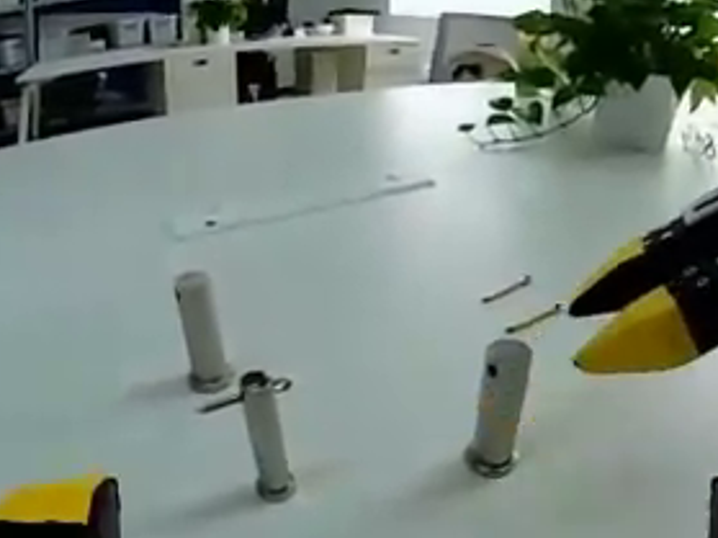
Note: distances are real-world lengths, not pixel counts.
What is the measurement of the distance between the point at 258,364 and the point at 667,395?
241 millimetres

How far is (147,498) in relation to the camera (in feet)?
0.728

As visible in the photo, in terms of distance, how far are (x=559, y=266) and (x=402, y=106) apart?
690 mm

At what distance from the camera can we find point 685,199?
0.578 meters

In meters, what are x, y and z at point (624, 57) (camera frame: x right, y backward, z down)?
(0.387, -0.691, -0.310)

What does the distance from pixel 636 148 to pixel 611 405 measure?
658 mm

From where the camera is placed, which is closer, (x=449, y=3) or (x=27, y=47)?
(x=449, y=3)

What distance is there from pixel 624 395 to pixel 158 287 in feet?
1.084

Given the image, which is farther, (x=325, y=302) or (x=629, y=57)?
(x=629, y=57)

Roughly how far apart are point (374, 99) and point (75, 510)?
1.117 m

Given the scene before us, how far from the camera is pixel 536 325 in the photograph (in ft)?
1.143

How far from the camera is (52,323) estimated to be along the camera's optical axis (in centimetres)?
34.8

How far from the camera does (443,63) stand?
6.820 ft

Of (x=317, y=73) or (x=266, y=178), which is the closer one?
(x=266, y=178)

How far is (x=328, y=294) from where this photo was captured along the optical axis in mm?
389

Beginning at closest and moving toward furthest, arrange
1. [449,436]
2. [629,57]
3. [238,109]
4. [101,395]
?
[449,436]
[101,395]
[629,57]
[238,109]

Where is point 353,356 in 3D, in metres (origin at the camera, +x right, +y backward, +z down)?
(-0.003, -0.323, 0.052)

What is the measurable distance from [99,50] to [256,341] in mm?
5134

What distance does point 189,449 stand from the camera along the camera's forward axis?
0.252 metres

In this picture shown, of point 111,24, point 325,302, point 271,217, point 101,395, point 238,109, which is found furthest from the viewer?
point 111,24

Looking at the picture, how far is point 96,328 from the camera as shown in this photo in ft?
1.132

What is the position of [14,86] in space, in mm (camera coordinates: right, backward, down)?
(-3128, -3981, -1576)

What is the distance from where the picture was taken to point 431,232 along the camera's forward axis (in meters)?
0.487
